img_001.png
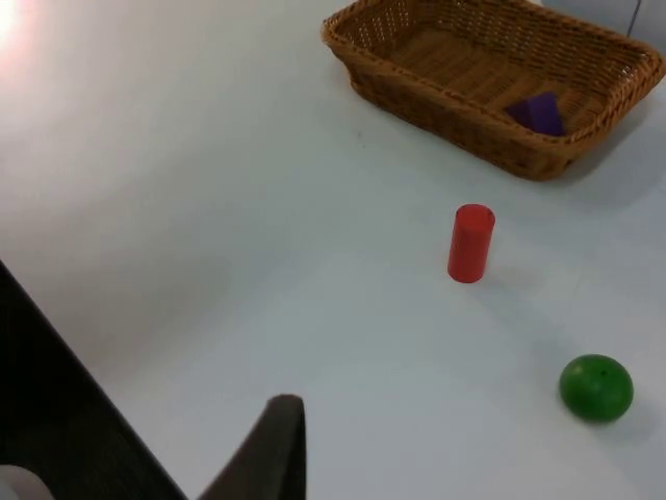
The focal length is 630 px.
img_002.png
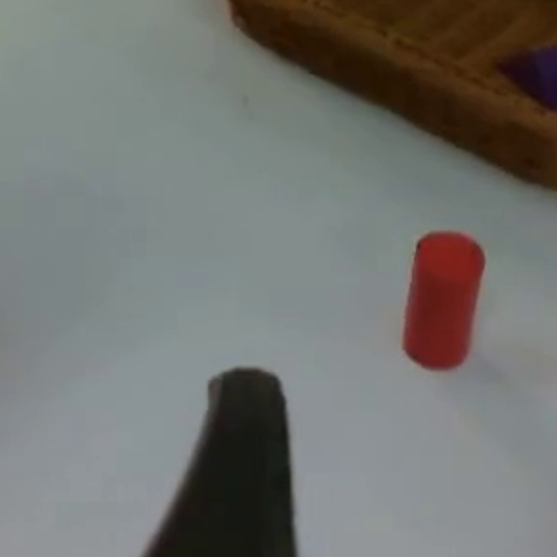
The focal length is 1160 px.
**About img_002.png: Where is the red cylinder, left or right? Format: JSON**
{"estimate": "right"}

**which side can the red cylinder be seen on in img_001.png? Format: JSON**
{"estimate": "right"}

